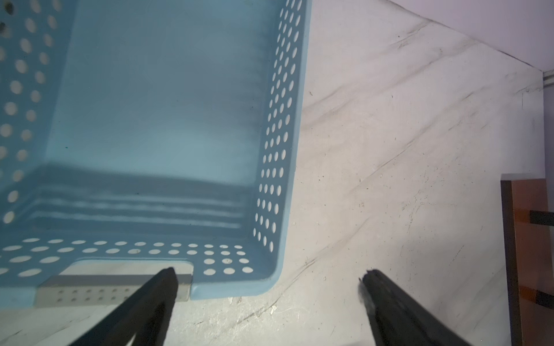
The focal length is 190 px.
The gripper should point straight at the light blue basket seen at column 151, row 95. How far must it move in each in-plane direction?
Needs 126 mm to the left and 62 mm up to point at the light blue basket.
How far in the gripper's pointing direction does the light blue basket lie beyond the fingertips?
151 mm ahead.
